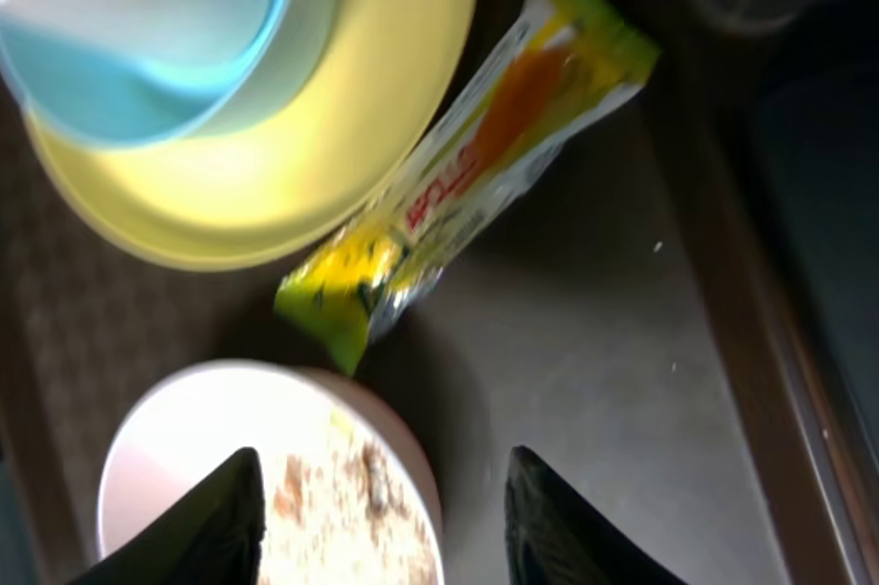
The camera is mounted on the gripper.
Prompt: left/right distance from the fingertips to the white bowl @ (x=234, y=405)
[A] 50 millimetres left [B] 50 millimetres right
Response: [A]

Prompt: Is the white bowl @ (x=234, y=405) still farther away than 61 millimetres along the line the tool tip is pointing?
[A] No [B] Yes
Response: [B]

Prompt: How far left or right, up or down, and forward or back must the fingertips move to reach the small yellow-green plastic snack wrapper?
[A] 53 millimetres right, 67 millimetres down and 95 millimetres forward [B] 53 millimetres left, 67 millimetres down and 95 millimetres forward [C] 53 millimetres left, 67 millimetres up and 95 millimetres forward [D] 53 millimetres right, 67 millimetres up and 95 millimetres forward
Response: [D]

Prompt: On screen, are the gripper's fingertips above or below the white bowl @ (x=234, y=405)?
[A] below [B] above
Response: [A]

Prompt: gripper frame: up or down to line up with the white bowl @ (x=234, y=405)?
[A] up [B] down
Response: [B]

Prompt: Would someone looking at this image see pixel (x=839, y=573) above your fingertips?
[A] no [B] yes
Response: [A]

